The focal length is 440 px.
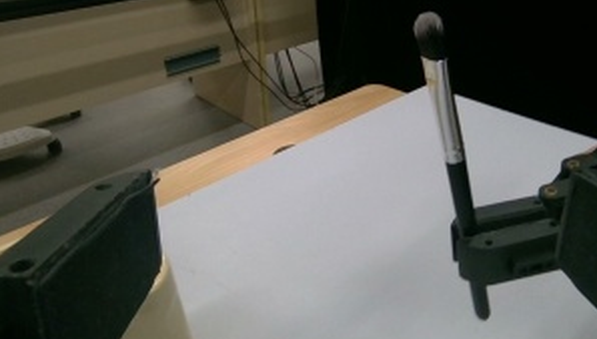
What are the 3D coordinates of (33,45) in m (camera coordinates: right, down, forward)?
(-0.727, -0.342, 1.204)

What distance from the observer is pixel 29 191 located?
155.9 centimetres

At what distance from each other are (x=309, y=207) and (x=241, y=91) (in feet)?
4.98

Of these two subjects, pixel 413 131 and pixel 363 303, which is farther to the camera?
pixel 413 131

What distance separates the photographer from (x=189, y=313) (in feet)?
1.04

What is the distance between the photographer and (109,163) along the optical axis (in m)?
1.70

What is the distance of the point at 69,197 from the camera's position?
1517 mm

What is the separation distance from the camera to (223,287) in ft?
1.10

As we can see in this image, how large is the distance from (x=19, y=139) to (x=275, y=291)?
167.2 centimetres

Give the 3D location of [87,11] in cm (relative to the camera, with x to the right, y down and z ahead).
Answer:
(-60.3, -45.4, 125.0)

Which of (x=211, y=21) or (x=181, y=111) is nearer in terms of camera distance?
(x=211, y=21)

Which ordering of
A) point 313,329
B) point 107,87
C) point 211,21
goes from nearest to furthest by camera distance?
point 313,329, point 107,87, point 211,21

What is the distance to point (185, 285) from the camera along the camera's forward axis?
340mm

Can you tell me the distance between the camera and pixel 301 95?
2086 mm

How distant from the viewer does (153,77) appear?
1474mm

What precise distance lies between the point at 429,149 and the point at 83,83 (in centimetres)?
119.3

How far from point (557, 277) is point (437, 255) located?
8.9cm

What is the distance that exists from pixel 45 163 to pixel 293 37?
3.592 ft

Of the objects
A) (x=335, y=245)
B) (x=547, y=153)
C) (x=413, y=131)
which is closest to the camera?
(x=335, y=245)

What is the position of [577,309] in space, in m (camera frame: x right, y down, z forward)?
(0.196, 0.098, 0.298)

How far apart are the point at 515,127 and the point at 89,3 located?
907mm

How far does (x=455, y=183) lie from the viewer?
166 mm

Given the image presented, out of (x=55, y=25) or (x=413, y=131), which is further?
(x=55, y=25)
